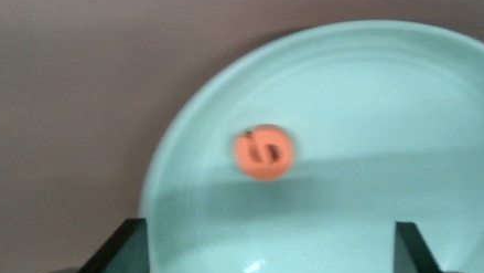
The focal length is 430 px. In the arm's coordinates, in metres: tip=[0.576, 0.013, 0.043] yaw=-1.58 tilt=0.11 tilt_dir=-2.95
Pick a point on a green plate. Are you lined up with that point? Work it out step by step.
Green plate: at (418, 125)
Spot straight below the gripper: (277, 180)
Offset right in the image: about 0.068 m
Offset up in the image: about 0.028 m
Image right, in the arm's axes = (cos(yaw), sin(yaw)) = (cos(-1.58), sin(-1.58)) = (-0.009, -1.000)
Image up, in the arm's axes = (-sin(yaw), cos(yaw)) = (1.000, -0.009)
Move = offset right * image right + offset up * image up = 0.068 * (-0.009, -1.000) + 0.028 * (1.000, -0.009) = (0.027, -0.068) m
New position = tip + move = (0.576, 0.013) + (0.027, -0.068) = (0.603, -0.055) m
Distance to move = sqrt(0.027^2 + (-0.068)^2) = 0.073 m
Lined up (within 0.02 m)? 0.073 >= 0.02, so no
